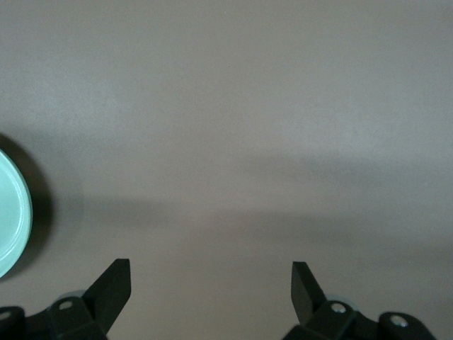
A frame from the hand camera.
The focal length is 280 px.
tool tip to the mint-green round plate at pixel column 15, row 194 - 28.9 centimeters
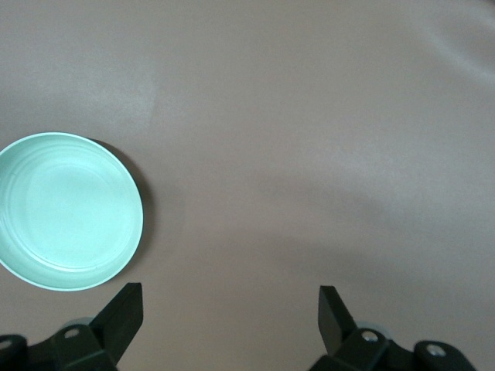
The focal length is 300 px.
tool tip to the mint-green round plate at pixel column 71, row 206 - 31.5 centimeters
